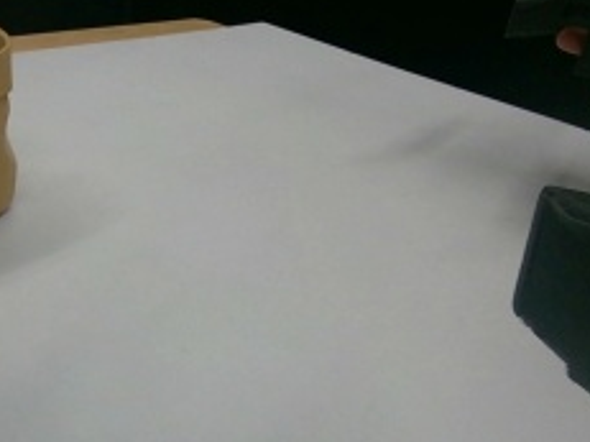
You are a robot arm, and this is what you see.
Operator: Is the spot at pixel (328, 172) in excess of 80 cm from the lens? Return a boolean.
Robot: false
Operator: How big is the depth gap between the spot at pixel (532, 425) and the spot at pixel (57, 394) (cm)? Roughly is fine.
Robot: 5
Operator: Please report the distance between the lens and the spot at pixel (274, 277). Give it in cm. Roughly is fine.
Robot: 25
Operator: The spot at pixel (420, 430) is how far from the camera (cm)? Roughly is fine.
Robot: 20
